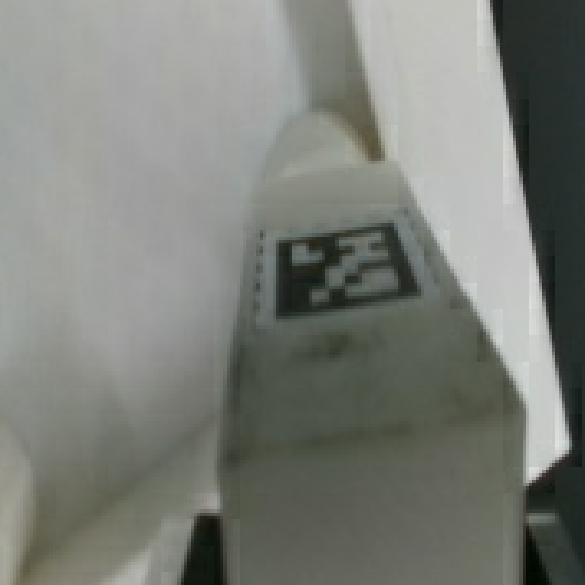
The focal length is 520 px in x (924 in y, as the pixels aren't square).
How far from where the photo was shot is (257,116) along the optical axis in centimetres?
14.2

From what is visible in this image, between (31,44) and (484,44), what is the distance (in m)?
0.114

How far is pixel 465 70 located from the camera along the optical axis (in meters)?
0.111

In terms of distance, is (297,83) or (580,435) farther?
(580,435)

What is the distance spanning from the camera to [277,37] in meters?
0.138

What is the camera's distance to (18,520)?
15.7 cm

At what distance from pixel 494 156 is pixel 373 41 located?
3.1cm

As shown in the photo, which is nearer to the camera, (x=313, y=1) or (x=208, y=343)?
(x=313, y=1)

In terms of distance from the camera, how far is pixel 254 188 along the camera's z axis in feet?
0.479

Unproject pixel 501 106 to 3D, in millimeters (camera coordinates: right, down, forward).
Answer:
(46, -23, 112)

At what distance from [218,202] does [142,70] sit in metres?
0.028

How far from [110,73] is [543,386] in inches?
4.77

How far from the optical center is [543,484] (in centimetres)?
16.6

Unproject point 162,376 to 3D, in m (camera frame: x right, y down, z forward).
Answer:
(-0.039, 0.014, 0.159)

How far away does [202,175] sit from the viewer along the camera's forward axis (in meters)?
0.146

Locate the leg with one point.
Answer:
(363, 409)

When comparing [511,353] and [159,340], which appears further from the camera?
[159,340]

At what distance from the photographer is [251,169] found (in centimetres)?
14.5
